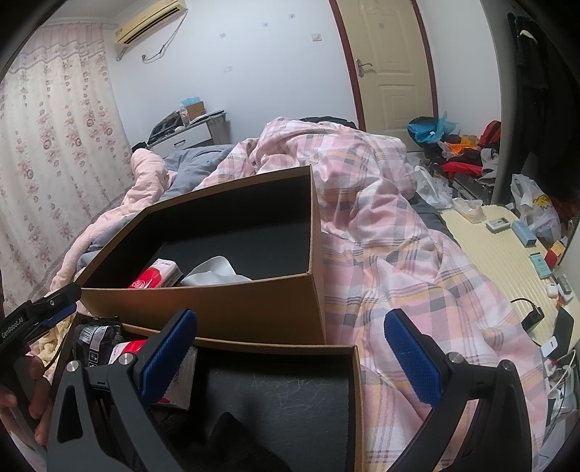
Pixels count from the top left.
point 227,153 ↔ point 346,149 distance (metres): 0.464
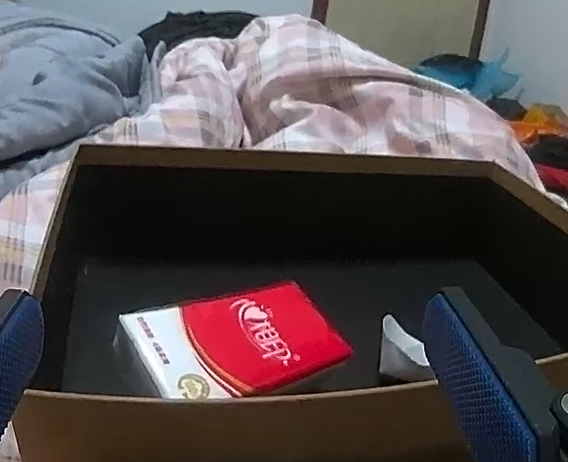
point 414,63 ↔ point 177,8 distance (metres): 1.135
